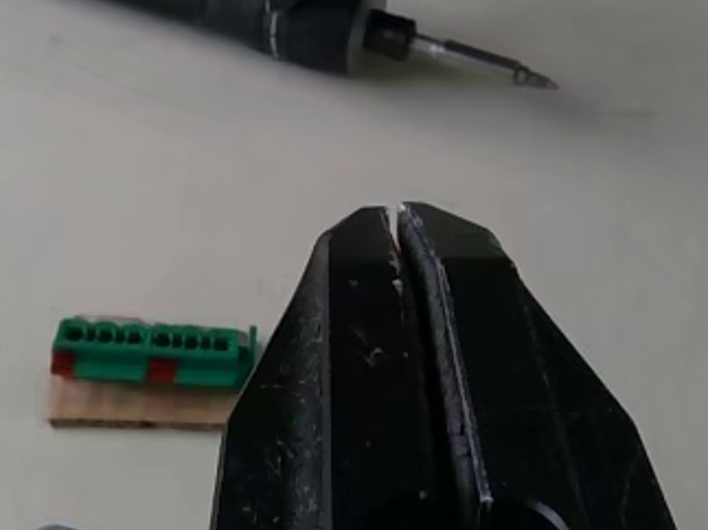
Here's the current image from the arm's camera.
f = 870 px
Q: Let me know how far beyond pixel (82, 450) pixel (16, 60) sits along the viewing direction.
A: About 9.0 centimeters
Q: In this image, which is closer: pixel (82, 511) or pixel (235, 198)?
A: Pixel (82, 511)
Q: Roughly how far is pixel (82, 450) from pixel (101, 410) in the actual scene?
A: About 1.0 centimeters
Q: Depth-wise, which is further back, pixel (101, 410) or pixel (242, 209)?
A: Pixel (242, 209)
